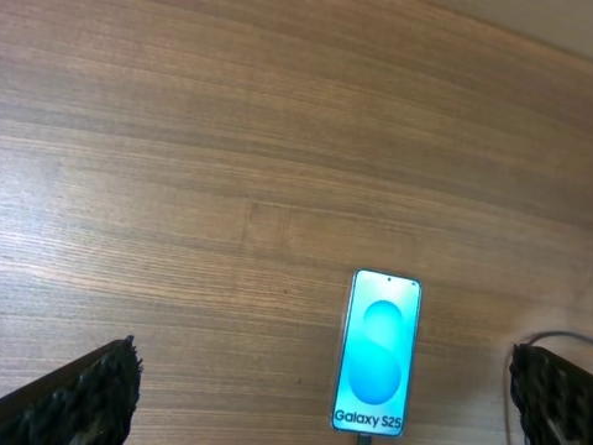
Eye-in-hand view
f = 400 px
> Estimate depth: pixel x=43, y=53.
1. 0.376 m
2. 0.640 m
1.
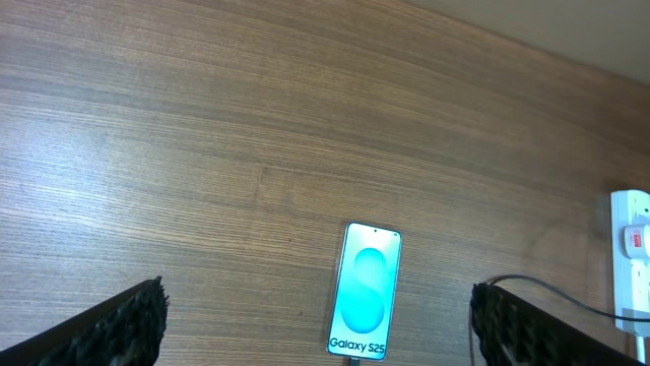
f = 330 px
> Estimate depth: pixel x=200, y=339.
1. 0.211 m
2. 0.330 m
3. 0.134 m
2.
